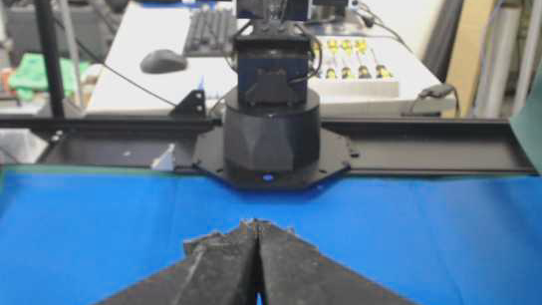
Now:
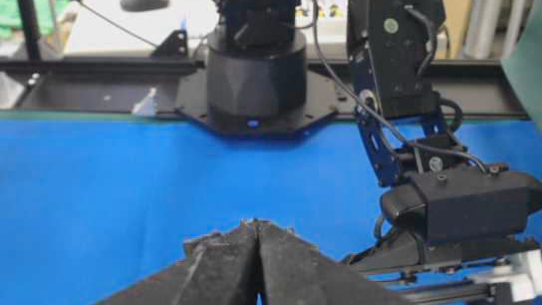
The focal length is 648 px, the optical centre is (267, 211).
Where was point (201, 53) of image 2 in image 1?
[218, 111]
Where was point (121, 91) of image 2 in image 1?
[140, 147]
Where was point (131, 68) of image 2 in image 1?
[150, 125]
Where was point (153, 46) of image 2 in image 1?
[172, 105]
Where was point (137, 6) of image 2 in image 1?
[157, 68]
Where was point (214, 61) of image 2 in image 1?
[231, 118]
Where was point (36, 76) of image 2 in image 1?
[60, 133]
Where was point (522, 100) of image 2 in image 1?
[530, 156]
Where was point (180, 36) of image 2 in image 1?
[198, 95]
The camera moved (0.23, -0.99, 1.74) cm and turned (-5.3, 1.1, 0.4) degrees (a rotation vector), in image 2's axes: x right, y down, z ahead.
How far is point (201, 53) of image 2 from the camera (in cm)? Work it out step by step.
Same point in image 1: (218, 111)
Lens distortion: small
Without the rotation = (218, 111) rotated by (5.3, -1.1, -0.4) degrees = (203, 49)
Disparity in y = 49 − 53 = -4 px, too small to triangulate
Depth by eye ≈ 100.3 cm
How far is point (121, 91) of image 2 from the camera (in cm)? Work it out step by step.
Same point in image 1: (140, 147)
Lens distortion: small
Without the rotation = (140, 147) rotated by (5.3, -1.1, -0.4) degrees = (125, 86)
Disparity in y = 86 − 91 = -5 px, too small to triangulate
Depth by eye ≈ 87.7 cm
